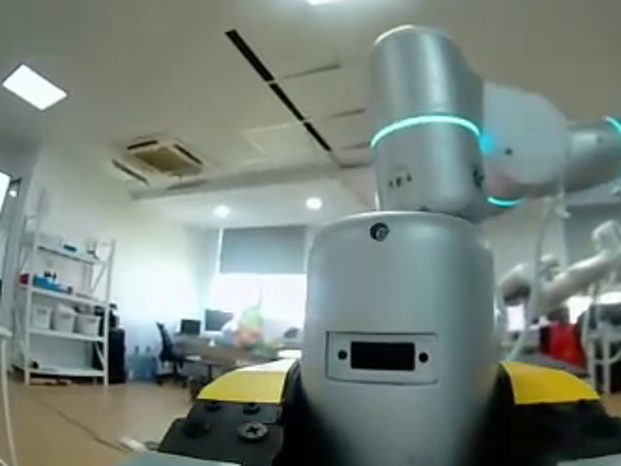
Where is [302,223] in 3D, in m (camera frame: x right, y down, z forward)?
(-0.118, -0.126, 5.503)

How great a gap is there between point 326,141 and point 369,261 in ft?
11.936

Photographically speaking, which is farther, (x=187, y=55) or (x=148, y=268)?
(x=148, y=268)

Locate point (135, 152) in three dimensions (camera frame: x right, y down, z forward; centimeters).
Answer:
(-198.9, -82.3, 406.3)

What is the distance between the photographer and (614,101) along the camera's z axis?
2357 mm

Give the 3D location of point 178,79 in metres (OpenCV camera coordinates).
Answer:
(-1.068, -1.127, 2.786)

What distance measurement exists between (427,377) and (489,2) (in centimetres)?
236.0

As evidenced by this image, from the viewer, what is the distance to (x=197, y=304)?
594.3 cm

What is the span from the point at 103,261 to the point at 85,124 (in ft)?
5.629

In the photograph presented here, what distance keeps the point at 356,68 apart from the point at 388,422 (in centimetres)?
274.9

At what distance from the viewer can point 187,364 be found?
5113 millimetres

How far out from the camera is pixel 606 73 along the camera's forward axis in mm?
2082

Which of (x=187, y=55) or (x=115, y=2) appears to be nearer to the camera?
(x=115, y=2)

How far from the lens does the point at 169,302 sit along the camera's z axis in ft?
18.016

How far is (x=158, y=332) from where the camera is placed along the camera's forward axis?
523.6 cm

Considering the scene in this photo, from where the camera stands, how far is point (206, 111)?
322.2cm

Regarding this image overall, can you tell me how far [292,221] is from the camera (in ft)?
18.089

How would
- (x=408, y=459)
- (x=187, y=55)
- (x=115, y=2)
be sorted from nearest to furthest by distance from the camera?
(x=408, y=459), (x=115, y=2), (x=187, y=55)

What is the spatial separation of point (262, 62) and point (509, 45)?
1.674 metres

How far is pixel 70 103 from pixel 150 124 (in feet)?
2.862

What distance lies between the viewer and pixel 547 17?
1.774 meters

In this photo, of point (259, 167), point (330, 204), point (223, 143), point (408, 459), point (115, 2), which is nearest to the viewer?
point (408, 459)
